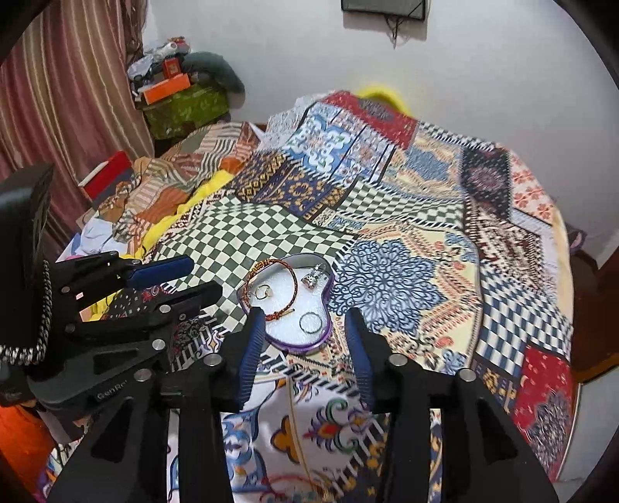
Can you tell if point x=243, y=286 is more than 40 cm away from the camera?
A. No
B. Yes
A

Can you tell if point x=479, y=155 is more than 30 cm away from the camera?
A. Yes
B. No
A

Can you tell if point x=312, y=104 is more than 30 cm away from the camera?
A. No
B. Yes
B

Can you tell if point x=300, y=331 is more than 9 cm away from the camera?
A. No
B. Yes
B

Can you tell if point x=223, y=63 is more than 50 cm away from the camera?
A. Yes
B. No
A

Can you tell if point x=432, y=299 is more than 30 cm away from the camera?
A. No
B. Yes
A

